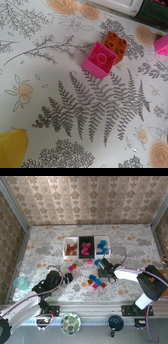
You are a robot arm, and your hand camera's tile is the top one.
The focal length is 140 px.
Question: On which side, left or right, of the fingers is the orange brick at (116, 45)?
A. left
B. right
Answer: B

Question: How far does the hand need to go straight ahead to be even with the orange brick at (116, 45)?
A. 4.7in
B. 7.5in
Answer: A

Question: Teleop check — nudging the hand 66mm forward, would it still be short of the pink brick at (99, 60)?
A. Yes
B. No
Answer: A

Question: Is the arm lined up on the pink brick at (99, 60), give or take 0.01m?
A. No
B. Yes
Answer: A

